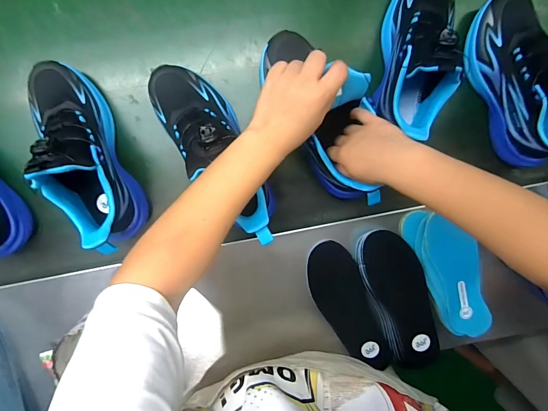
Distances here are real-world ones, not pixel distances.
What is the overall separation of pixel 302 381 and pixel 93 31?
505mm

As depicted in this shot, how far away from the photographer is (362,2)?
0.47m

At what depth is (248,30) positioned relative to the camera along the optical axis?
47.3 cm

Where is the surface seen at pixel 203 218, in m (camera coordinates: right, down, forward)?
(-0.063, 0.012, 0.298)

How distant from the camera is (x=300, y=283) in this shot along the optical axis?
0.53 metres

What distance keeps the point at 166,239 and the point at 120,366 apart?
0.324ft

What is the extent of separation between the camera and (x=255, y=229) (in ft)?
1.28

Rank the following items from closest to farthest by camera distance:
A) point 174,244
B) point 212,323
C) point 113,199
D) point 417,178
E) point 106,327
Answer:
point 106,327, point 174,244, point 417,178, point 113,199, point 212,323

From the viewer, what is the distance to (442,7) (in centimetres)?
43.0

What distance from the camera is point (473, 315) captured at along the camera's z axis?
0.52 m

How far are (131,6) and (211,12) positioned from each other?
0.352 ft

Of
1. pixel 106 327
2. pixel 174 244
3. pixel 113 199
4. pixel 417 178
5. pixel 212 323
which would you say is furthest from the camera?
pixel 212 323

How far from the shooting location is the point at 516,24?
1.450 ft

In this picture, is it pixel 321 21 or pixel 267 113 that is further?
pixel 321 21

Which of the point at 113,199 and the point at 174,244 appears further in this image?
the point at 113,199

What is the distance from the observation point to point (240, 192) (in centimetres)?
31.7

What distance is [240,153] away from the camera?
32.1cm

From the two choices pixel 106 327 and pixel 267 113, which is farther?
pixel 267 113

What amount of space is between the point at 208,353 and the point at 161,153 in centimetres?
31.2

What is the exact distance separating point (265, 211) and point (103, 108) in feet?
0.87

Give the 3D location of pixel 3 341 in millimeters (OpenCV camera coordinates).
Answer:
(-392, 198, 483)

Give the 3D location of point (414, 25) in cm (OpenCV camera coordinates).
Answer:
(17.2, -22.0, 40.9)

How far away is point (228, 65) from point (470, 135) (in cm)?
39.4
